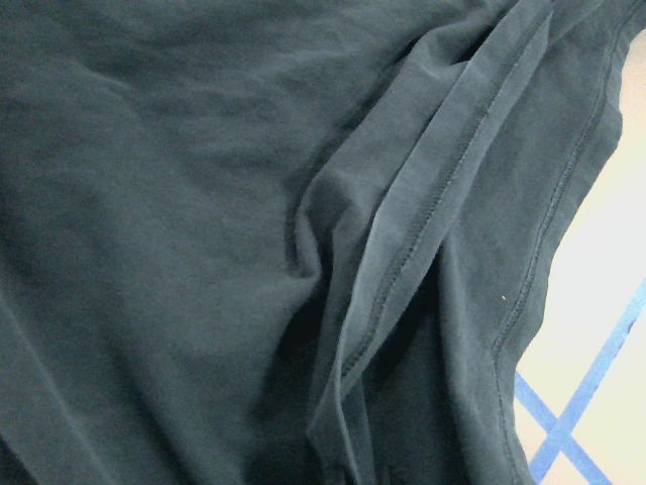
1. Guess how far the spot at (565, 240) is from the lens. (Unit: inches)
10.4
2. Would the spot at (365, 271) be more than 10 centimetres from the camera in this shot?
yes
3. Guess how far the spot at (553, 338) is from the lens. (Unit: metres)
0.244
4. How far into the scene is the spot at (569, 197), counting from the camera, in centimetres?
26.5
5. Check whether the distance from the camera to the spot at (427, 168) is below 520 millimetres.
yes
